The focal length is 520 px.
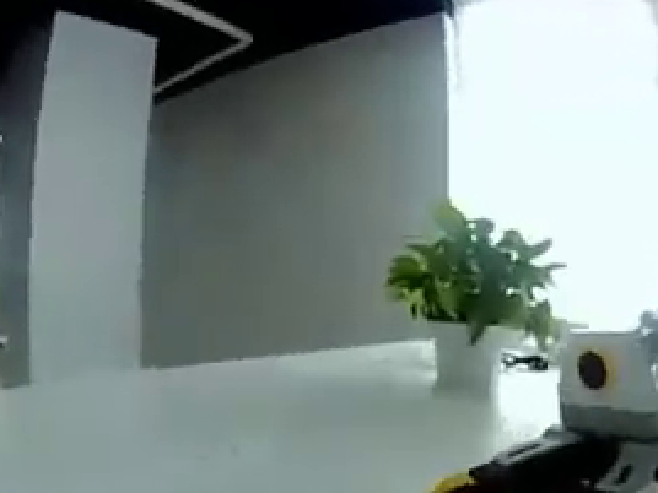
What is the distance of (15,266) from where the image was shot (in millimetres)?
2536

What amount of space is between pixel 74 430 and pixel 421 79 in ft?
8.439

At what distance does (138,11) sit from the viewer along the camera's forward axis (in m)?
2.835

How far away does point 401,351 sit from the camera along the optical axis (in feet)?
4.837

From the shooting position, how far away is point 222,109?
349.0 centimetres

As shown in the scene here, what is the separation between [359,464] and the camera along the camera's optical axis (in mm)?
486

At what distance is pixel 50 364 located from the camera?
2.514m

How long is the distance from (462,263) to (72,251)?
7.718 ft

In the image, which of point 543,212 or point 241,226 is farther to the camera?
point 241,226

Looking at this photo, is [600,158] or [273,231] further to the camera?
[273,231]

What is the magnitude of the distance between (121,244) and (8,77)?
1.418 metres

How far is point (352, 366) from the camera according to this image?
1.150 metres

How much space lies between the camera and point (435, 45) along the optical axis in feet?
8.786

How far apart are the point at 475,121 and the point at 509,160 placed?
0.288m

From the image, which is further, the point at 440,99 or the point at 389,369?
the point at 440,99

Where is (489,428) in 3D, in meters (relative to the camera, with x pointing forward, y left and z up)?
(0.649, -0.222, -0.236)

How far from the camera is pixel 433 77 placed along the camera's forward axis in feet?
8.781

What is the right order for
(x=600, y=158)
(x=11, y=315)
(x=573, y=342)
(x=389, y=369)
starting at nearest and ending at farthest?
(x=573, y=342) → (x=389, y=369) → (x=600, y=158) → (x=11, y=315)

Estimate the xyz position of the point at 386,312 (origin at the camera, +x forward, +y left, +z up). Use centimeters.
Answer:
(269.1, -30.1, -34.1)

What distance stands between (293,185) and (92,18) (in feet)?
5.374

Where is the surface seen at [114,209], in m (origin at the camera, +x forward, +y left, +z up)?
(2.885, 1.241, 0.264)

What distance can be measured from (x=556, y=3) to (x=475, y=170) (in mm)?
1073

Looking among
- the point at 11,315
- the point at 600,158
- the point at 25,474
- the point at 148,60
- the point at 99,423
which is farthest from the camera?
the point at 148,60
